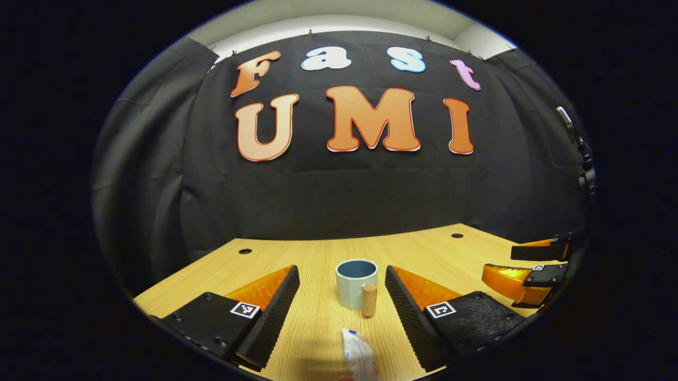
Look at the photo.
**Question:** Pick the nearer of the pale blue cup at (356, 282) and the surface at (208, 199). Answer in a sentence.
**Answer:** Of the pale blue cup at (356, 282) and the surface at (208, 199), the one in front from the camera's view is the pale blue cup at (356, 282).

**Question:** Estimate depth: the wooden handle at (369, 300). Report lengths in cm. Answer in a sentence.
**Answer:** The wooden handle at (369, 300) has a depth from the camera of 23.1cm.

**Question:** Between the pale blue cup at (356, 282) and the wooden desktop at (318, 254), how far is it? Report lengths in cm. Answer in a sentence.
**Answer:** The distance from the wooden desktop at (318, 254) to the pale blue cup at (356, 282) is 33.6cm.

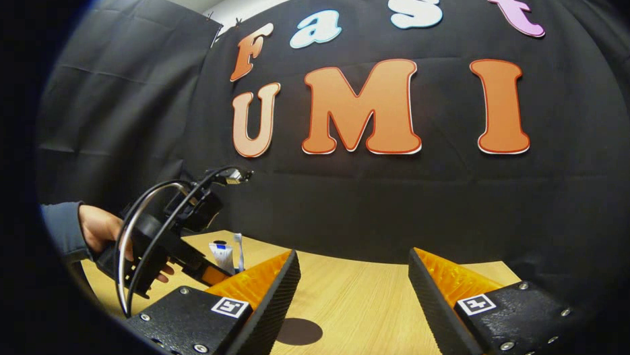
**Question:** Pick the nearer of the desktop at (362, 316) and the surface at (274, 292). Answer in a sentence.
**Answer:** Of the desktop at (362, 316) and the surface at (274, 292), the one in front from the camera's view is the surface at (274, 292).

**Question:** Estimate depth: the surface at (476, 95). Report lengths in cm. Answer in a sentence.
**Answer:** The surface at (476, 95) has a depth from the camera of 36.2cm.

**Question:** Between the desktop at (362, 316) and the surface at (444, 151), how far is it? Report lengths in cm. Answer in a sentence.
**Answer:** The distance from the surface at (444, 151) to the desktop at (362, 316) is 44.3cm.

